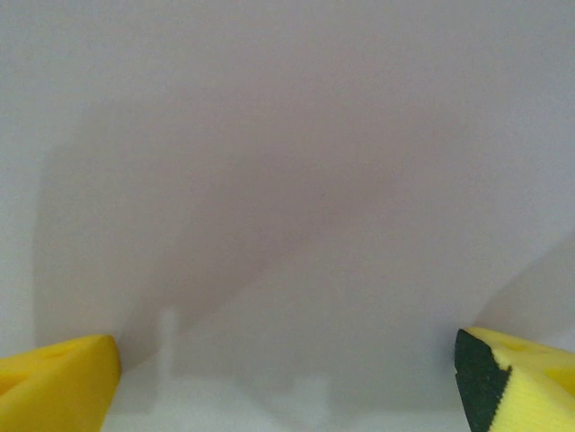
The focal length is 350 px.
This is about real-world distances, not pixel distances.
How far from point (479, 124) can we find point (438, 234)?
2.8 centimetres

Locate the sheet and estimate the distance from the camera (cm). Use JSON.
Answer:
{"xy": [287, 181], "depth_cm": 8.7}

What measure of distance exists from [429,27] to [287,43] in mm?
34

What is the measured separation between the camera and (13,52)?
0.272 feet

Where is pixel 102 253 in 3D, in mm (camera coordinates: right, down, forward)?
(-46, 9, 89)

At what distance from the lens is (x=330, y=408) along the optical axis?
0.311 feet

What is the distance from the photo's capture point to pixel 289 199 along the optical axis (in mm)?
87

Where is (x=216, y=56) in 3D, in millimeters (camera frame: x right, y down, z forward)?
(-16, -38, 83)

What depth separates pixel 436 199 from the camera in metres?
0.087

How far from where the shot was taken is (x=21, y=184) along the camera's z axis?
0.285ft

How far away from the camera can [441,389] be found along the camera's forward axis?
9.4 cm

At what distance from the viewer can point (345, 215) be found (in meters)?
0.088

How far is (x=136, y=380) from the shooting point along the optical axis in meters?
0.094

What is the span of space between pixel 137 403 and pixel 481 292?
9.6cm
